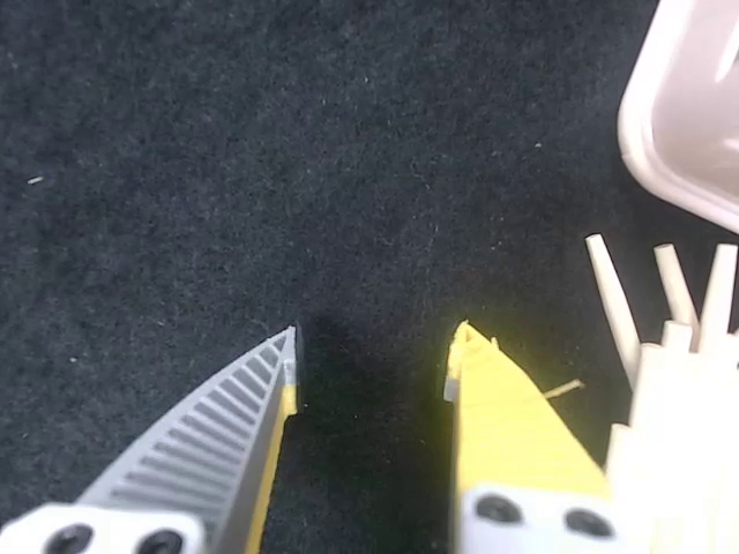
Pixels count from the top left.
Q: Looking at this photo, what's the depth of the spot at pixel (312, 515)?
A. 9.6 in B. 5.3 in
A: B
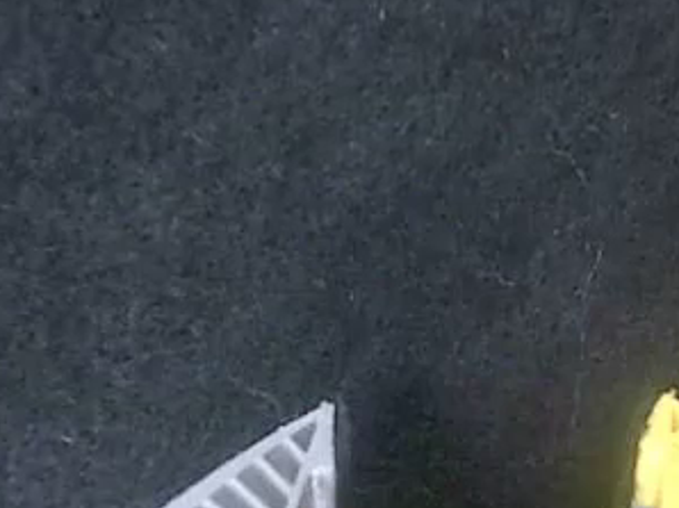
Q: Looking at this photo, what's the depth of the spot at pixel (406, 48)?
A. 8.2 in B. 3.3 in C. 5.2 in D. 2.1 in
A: C
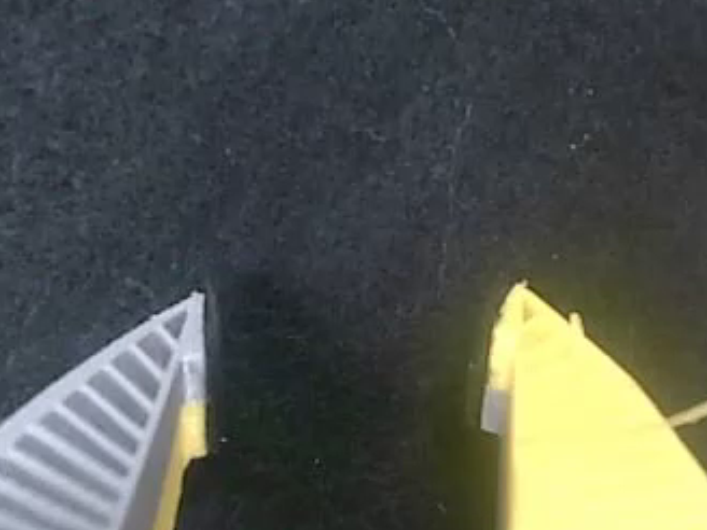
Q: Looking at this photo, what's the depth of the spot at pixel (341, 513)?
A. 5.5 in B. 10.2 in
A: A
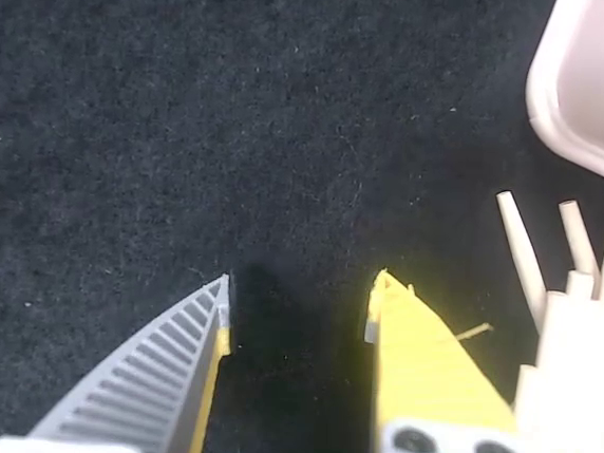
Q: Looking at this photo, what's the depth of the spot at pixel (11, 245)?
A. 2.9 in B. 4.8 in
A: B
